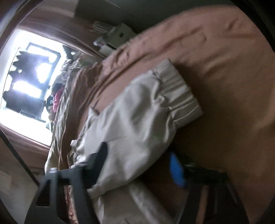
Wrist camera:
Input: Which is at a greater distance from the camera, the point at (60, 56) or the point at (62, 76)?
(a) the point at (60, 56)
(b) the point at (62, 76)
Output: (a) the point at (60, 56)
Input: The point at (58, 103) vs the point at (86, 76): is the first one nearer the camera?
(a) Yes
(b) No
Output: (b) No
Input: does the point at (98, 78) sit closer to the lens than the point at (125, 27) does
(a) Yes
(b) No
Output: (a) Yes
